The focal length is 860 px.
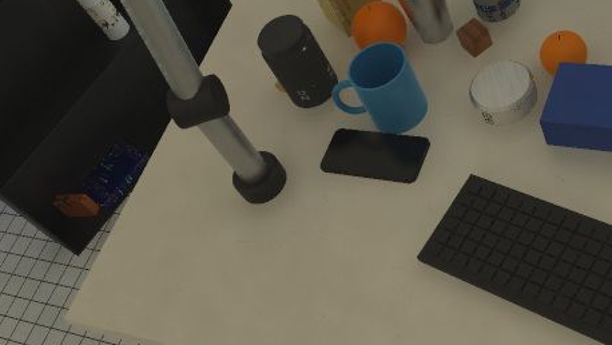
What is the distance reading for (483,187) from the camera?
1.049 meters

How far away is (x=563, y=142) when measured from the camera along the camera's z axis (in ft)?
3.421

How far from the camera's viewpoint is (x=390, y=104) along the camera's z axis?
112.4 centimetres

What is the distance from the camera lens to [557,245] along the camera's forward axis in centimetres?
95.9

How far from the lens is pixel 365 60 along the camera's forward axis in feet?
3.811

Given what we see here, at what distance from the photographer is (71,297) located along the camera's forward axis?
7.277ft

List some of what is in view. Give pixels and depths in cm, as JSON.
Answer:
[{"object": "phone", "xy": [376, 155], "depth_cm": 115.5}, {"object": "cup", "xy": [424, 3], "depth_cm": 116.6}]

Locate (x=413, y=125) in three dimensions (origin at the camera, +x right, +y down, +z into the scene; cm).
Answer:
(14.6, -6.4, 116.3)

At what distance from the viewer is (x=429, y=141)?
3.748ft

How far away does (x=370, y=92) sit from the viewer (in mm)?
1108

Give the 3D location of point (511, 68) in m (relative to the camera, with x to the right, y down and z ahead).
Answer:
(0.267, -0.135, 1.109)
